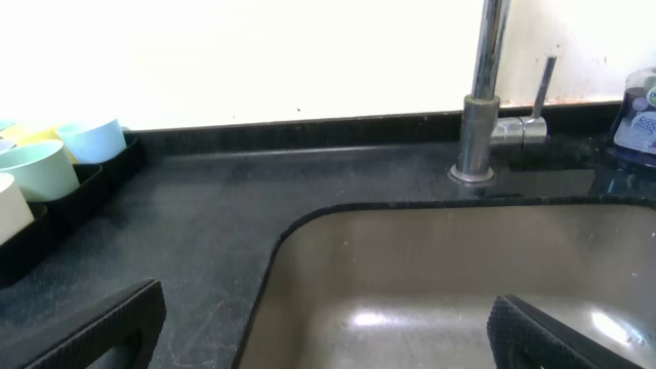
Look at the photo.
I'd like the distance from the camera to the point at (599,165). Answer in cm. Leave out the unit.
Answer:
40.6
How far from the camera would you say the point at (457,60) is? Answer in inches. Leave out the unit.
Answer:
17.1
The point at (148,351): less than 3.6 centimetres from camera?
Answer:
no
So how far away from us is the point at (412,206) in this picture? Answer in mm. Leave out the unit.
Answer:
377
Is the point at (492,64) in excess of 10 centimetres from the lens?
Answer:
yes
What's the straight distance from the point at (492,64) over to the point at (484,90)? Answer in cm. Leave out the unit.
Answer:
2.8
